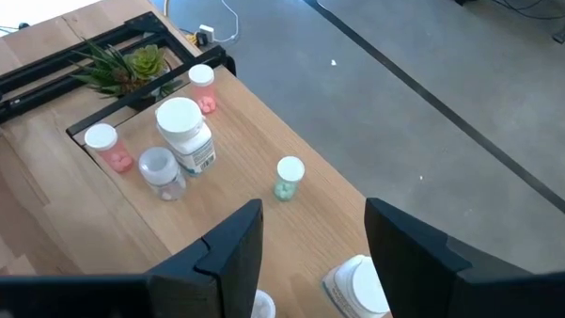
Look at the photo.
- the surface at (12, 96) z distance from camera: 0.512 m
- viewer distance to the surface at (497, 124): 1.749 m
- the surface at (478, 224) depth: 1.440 m
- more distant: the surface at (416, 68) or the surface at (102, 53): The surface at (416, 68)
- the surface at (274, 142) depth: 0.377 m
